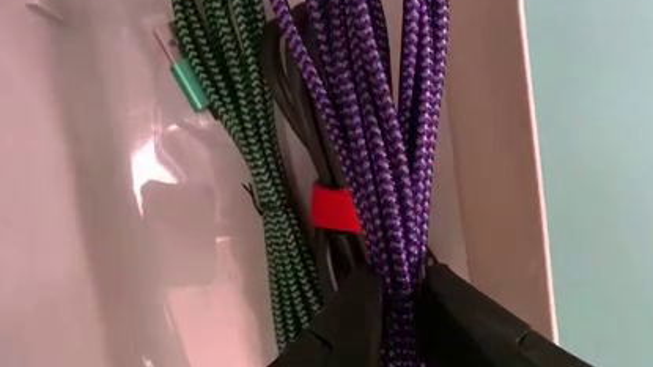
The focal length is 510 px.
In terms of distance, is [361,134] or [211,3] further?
[211,3]

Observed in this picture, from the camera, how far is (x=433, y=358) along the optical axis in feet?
0.292

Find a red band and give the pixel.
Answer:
(332, 210)

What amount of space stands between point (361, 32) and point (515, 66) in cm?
6.0

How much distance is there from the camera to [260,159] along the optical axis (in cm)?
17.1

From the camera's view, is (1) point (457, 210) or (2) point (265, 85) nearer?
(2) point (265, 85)

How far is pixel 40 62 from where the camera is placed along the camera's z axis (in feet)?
0.532

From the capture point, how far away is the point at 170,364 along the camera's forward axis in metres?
0.183

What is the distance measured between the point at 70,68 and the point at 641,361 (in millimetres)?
240

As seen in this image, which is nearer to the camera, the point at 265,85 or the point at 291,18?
the point at 291,18

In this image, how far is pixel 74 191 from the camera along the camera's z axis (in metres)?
0.172

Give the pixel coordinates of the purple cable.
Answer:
(389,114)

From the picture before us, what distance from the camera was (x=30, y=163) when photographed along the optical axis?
0.150 m

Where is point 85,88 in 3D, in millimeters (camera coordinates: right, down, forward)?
(-77, -30, 172)

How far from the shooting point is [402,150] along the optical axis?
3.81 inches

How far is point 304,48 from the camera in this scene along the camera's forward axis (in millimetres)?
105

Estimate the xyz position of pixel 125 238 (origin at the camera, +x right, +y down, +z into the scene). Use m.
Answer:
(-0.068, 0.019, 0.178)

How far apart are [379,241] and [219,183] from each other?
9.6 cm

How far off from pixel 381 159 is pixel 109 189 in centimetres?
11.5

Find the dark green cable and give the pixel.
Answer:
[232,131]
